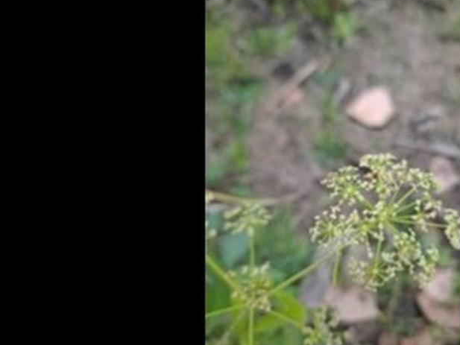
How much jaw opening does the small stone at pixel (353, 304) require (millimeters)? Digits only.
34
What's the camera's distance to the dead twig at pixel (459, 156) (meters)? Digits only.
1.427
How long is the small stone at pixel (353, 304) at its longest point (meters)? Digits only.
0.049
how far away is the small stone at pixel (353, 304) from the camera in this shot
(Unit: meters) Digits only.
1.303
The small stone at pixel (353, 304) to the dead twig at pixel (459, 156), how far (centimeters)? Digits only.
20.5
